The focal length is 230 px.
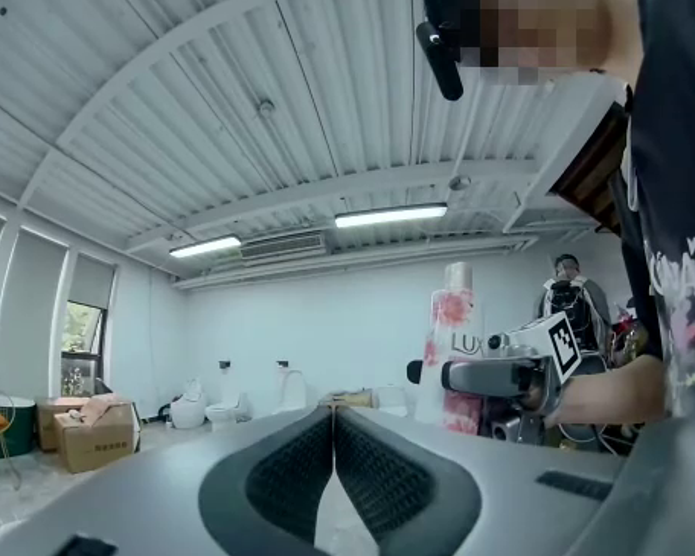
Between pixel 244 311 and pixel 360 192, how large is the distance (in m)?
2.765

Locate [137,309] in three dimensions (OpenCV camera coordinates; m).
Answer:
(-3.381, 0.488, 2.870)

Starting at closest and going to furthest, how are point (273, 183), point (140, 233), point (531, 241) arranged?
point (273, 183) → point (140, 233) → point (531, 241)

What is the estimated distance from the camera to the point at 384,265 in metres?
3.597

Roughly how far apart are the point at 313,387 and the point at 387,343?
4.233 ft

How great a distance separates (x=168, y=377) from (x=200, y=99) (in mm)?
4134

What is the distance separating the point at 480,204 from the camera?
9.149ft

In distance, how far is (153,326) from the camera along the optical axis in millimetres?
3081

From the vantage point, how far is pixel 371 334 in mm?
3327

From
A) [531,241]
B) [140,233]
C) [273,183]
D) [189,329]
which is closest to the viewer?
[273,183]

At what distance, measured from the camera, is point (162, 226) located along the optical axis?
250.8cm

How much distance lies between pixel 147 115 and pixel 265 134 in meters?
0.959

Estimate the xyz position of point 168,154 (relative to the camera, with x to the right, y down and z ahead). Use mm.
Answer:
(-1552, -1121, 1570)

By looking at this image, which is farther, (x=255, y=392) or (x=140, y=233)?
(x=255, y=392)

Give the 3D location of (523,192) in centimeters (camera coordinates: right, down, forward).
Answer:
(223.6, -109.3, 249.6)

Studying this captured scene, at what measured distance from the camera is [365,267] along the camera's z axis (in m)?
3.603

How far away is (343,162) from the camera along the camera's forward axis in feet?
6.751

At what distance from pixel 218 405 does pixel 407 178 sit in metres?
3.769

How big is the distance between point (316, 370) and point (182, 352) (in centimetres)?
261.2

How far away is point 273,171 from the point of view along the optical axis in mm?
2049

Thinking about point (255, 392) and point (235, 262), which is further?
point (235, 262)

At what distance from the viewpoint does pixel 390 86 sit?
54.08 inches

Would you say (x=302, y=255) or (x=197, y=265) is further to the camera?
(x=197, y=265)
